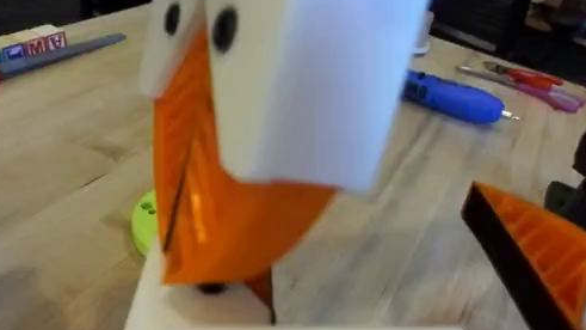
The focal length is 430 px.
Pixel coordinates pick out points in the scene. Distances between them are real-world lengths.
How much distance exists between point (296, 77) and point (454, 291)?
0.340m

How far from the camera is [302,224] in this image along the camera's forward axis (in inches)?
4.45

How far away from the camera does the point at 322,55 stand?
9.3 centimetres

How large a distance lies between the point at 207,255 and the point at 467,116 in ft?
1.879

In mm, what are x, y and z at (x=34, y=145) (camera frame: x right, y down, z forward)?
(-263, -20, 427)

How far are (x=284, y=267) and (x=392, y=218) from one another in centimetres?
13.4

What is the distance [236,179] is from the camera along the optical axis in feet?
0.351

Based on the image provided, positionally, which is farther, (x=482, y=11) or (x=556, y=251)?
(x=482, y=11)

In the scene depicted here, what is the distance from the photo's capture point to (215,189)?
0.120m

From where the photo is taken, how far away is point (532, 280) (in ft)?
0.345

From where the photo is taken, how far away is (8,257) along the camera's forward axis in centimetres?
31.9

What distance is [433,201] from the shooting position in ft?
1.549

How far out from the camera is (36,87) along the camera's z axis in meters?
0.508

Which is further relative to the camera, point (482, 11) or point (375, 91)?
point (482, 11)

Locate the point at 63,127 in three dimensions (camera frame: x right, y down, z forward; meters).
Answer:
(-0.249, -0.041, 0.459)

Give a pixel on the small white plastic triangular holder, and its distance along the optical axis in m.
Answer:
(202, 311), 0.116 m

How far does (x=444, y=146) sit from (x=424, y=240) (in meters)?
0.191

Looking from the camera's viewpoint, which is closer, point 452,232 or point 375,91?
point 375,91
